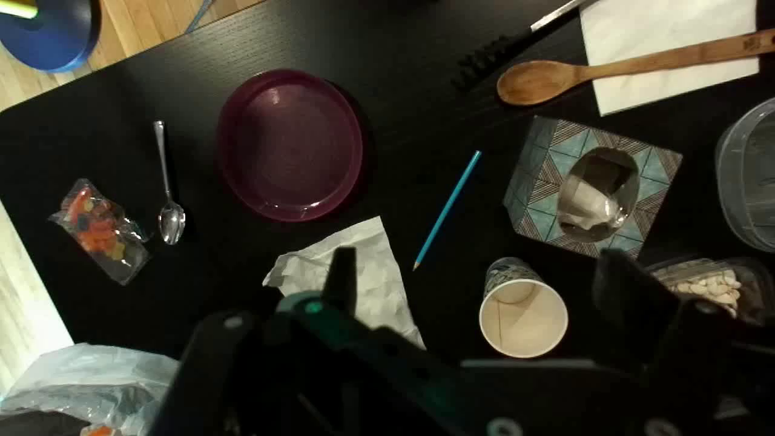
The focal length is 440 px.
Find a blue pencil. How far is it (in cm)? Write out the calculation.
Pixel: (474, 159)
Edges: (413, 268), (479, 151)
Apparent span = √((479 − 413)² + (268 − 151)²) = 134 px
Real span ≈ 17.0 cm
Depth = focal length × real span / apparent span = 440 × 17.0 / 134 = 55.8 cm
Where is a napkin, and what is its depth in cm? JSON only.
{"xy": [631, 28], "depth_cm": 48.5}
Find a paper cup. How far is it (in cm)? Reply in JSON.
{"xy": [523, 312], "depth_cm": 54.0}
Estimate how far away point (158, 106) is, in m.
0.584
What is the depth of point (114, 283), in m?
0.653
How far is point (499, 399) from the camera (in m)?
0.076
